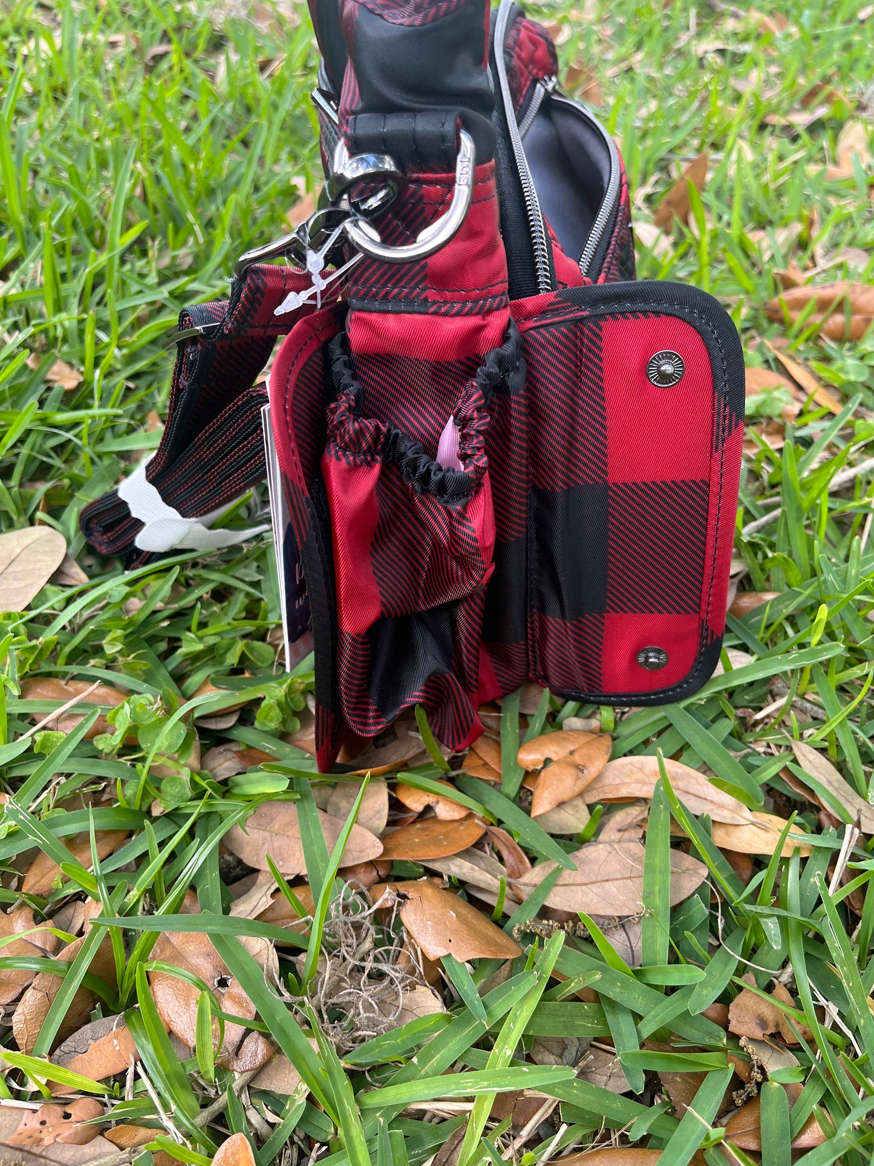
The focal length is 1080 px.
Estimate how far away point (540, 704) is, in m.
0.460
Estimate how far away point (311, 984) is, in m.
0.387
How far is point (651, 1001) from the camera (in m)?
0.376
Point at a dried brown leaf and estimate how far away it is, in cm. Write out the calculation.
Location: (611, 879)
Endpoints: (513, 884), (706, 872)
Size in the image = √((706 - 513)² + (884 - 872)²) = 193 px
Real size ≈ 7.3 cm
Distance from the camera = focal length × real size / size in the image = 1080 × 7.3 / 193 = 40.8 cm
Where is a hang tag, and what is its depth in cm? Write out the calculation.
Location: (286, 560)
Endpoints: (268, 380), (299, 662)
Size in the image = √((299 - 268)² + (662 - 380)²) = 284 px
Real size ≈ 10.5 cm
Distance from the camera = focal length × real size / size in the image = 1080 × 10.5 / 284 = 39.9 cm
